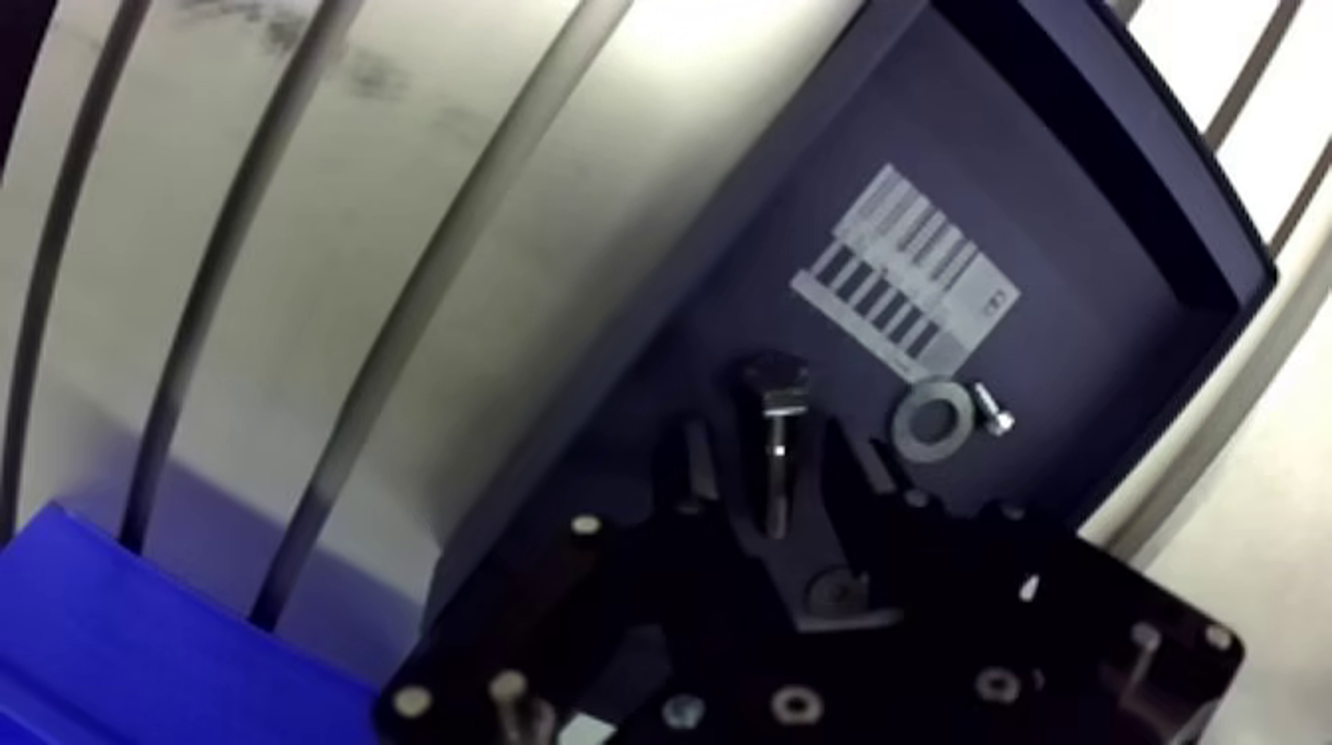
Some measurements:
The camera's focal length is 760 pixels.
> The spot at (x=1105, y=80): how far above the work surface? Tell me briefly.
The spot at (x=1105, y=80) is 2.8 centimetres above the work surface.
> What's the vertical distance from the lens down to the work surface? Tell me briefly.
The camera is 16.5 centimetres above the work surface.
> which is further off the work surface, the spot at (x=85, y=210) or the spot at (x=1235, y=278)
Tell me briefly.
Of the spot at (x=85, y=210) and the spot at (x=1235, y=278), the spot at (x=1235, y=278) is higher.
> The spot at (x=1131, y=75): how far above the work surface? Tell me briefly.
Relative to the work surface, the height of the spot at (x=1131, y=75) is 2.8 centimetres.
